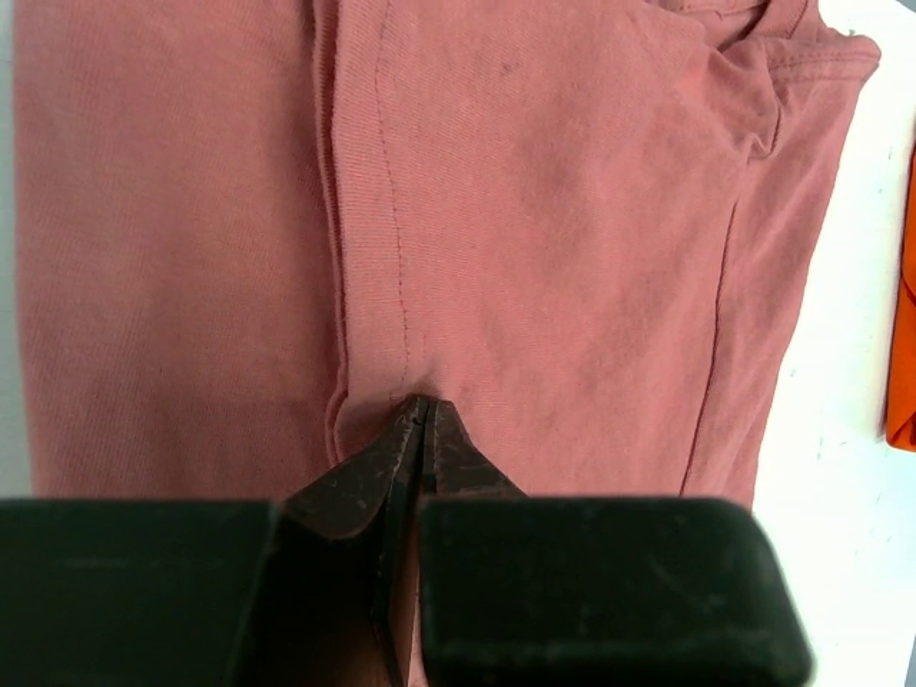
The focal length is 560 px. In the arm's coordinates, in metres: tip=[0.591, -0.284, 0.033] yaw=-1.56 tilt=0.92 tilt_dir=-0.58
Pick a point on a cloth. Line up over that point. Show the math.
Cloth: at (902, 387)
Going straight down, the gripper lands at: (426, 412)
Gap right in the image ≈ 0.351 m
Gap up in the image ≈ -0.041 m (measured in the arm's xy plane; from this camera angle, the point appears above the landing spot)
Image right, in the arm's axes = (cos(yaw), sin(yaw)) = (cos(-1.56), sin(-1.56)) = (0.011, -1.000)
Image up, in the arm's axes = (-sin(yaw), cos(yaw)) = (1.000, 0.011)
Move = gap right × image right + gap up × image up = 0.351 × (0.011, -1.000) + (-0.041) × (1.000, 0.011) = (-0.037, -0.351) m
New position = tip + move = (0.591, -0.284) + (-0.037, -0.351) = (0.554, -0.635) m
Length of the move = √((-0.037)² + (-0.351)²) = 0.353 m
Lined up already (within 0.02 m)? 0.353 ≥ 0.02, so no
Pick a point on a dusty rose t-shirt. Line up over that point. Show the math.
Dusty rose t-shirt: at (538, 215)
Going straight down, the gripper lands at: (426, 412)
Gap right in the image ≈ 0.036 m
Gap up in the image ≈ 0.053 m
Image right, in the arm's axes = (cos(yaw), sin(yaw)) = (cos(-1.56), sin(-1.56)) = (0.011, -1.000)
Image up, in the arm's axes = (-sin(yaw), cos(yaw)) = (1.000, 0.011)
Move = gap right × image right + gap up × image up = 0.036 × (0.011, -1.000) + 0.053 × (1.000, 0.011) = (0.053, -0.035) m
New position = tip + move = (0.591, -0.284) + (0.053, -0.035) = (0.644, -0.319) m
Length of the move = √(0.053² + (-0.035)²) = 0.064 m
Lined up already (within 0.02 m)? 0.064 ≥ 0.02, so no
